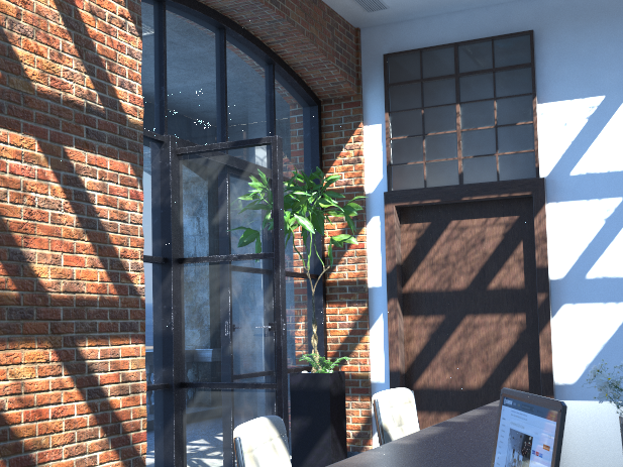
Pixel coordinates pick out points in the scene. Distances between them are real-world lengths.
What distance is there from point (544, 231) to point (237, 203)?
2962mm

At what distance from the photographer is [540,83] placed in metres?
7.79

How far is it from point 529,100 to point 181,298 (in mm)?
3608

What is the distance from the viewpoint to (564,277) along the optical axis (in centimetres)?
757

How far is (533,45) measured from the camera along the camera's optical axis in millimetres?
7764

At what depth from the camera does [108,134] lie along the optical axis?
4.67 m

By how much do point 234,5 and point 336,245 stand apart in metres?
2.13

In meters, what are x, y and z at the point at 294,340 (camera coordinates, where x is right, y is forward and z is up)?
(-0.15, 7.81, -0.94)

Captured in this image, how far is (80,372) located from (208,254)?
1765 mm

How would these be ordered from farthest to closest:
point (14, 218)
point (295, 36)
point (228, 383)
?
point (295, 36)
point (228, 383)
point (14, 218)

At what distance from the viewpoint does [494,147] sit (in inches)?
309

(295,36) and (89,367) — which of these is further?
(295,36)

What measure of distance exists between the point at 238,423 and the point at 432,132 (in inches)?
138

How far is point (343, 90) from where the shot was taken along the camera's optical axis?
830 centimetres

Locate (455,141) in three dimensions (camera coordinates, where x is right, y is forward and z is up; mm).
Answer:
(1260, 7986, 803)

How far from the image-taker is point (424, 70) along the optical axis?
321 inches

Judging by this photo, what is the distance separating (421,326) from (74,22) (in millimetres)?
4609

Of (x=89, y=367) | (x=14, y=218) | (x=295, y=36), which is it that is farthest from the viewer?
(x=295, y=36)

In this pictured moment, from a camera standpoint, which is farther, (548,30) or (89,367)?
(548,30)

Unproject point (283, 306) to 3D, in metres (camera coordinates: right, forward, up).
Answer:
(-0.18, 5.68, -0.46)

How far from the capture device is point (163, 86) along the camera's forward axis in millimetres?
6043

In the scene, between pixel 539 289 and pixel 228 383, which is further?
pixel 539 289

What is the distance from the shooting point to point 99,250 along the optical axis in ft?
14.8
